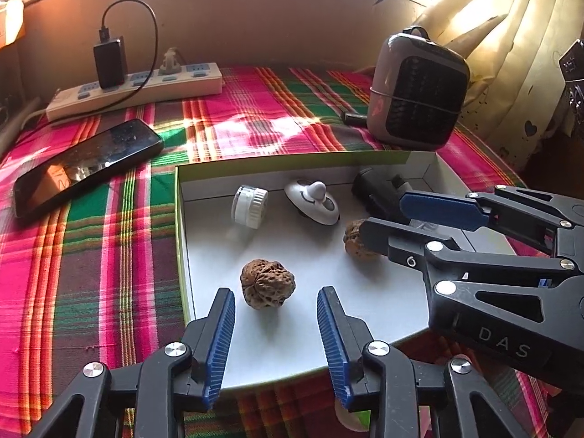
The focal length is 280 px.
compared to the power strip, is the walnut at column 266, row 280 closer to or farther from the camera?
A. closer
B. farther
-> A
If someone dragged the walnut to the phone, would that drag bring the object closer to the camera or farther from it?
A. closer
B. farther
-> B
Is the walnut too wide for gripper fingers that max out at 70 mm?
A. Yes
B. No
-> B
Should the power strip go down or up in the frame in order to reach the phone?
A. up
B. down
-> B
To bring the phone to the walnut, should the robot move it toward the left or the right side of the image?
A. right
B. left
-> A
Which way along the image's horizontal axis does the power strip need to go to meet the phone? Choose left or right.
A. left
B. right
-> A
Determine whether the walnut is down or up from the power strip in the image.
A. up
B. down
-> B
